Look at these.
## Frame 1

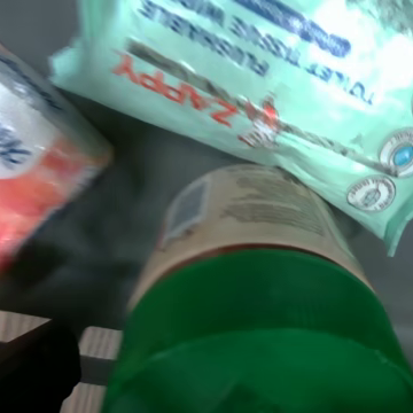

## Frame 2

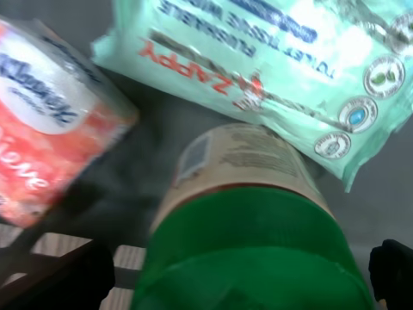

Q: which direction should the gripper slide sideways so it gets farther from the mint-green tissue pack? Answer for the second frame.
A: left
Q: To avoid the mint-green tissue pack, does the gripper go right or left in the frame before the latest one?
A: left
